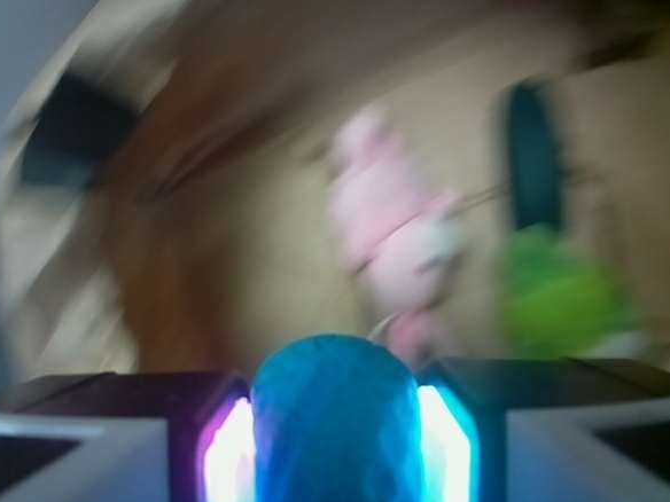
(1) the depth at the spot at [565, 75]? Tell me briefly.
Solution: Close to 16.7cm.
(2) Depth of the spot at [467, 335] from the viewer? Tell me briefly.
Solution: 16.8cm, roughly.
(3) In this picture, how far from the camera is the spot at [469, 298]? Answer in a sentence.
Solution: It's roughly 16.9cm from the lens.
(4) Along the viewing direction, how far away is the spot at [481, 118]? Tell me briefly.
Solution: Maybe 17.3cm.
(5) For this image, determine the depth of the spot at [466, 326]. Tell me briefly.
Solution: About 16.9cm.
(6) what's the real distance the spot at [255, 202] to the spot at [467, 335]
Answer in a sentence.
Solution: They're about 11.9cm apart.
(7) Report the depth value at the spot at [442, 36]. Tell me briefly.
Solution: Somewhere near 17.5cm.
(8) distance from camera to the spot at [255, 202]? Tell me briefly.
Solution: 19.1cm.
